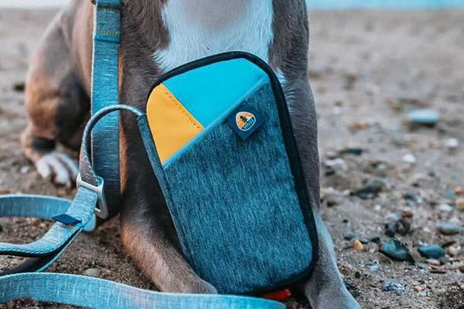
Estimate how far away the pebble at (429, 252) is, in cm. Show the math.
Opposite edges: (417, 251), (445, 252)
Physical span ≈ 2.6 cm
Apparent span = √((445 - 417)² + (252 - 251)²) = 28 px
Focal length ≈ 850 px
Distance = focal length · physical span / apparent span = 850 · 2.6 / 28 = 78.9 cm
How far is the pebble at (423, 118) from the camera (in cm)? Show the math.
Opposite edges: (407, 116), (439, 118)
Physical span ≈ 4.7 cm
Apparent span = √((439 - 407)² + (118 - 116)²) = 32 px
Distance = focal length · physical span / apparent span = 850 · 4.7 / 32 = 124.8 cm
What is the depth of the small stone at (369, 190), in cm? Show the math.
Opposite edges: (349, 193), (384, 186)
Physical span ≈ 4.0 cm
Apparent span = √((384 - 349)² + (193 - 186)²) = 36 px
Distance = focal length · physical span / apparent span = 850 · 4.0 / 36 = 94.4 cm
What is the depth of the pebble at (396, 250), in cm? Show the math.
Opposite edges: (381, 242), (414, 262)
Physical span ≈ 3.7 cm
Apparent span = √((414 - 381)² + (262 - 242)²) = 39 px
Distance = focal length · physical span / apparent span = 850 · 3.7 / 39 = 80.6 cm
